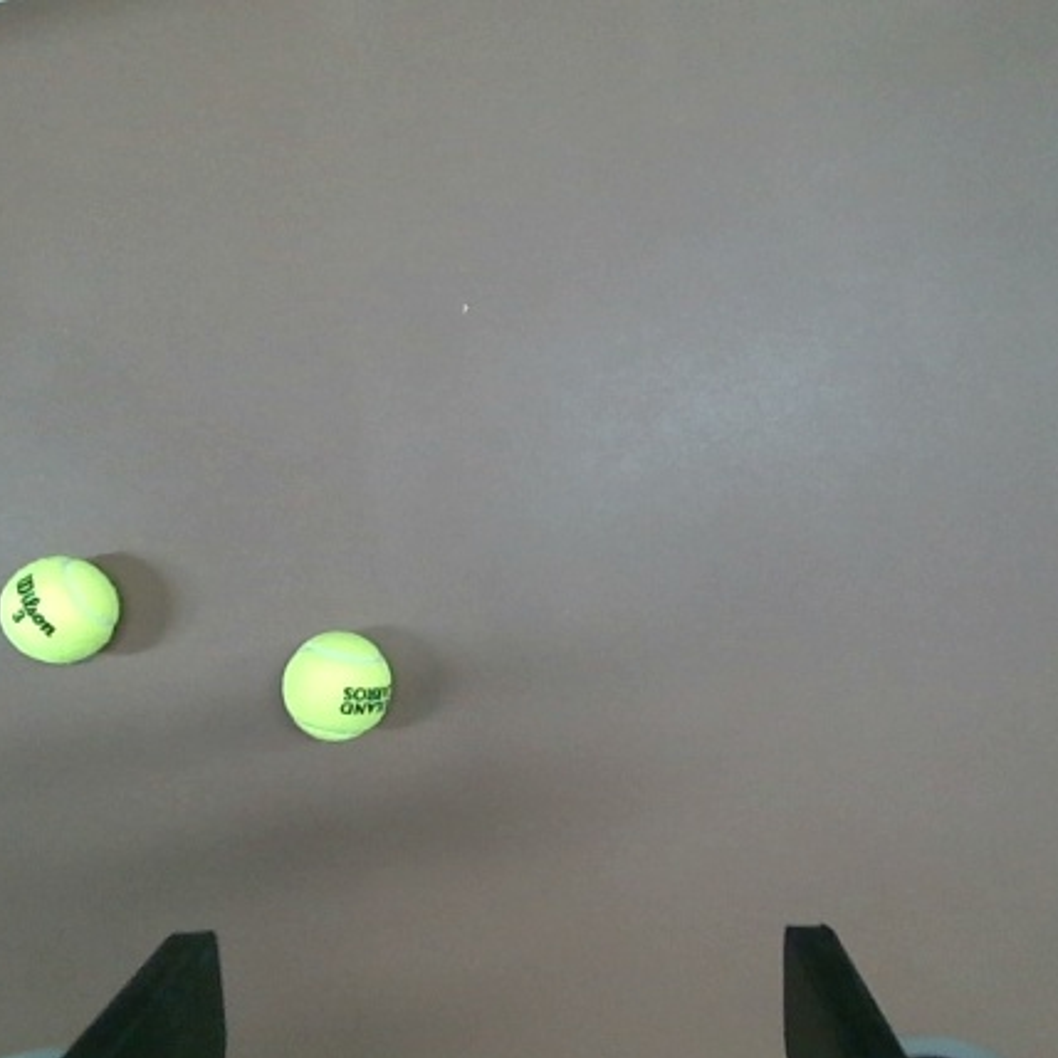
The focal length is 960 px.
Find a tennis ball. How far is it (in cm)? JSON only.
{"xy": [339, 673], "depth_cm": 59.0}
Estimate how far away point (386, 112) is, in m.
0.611
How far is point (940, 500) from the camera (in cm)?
63.1
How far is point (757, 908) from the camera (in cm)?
65.7
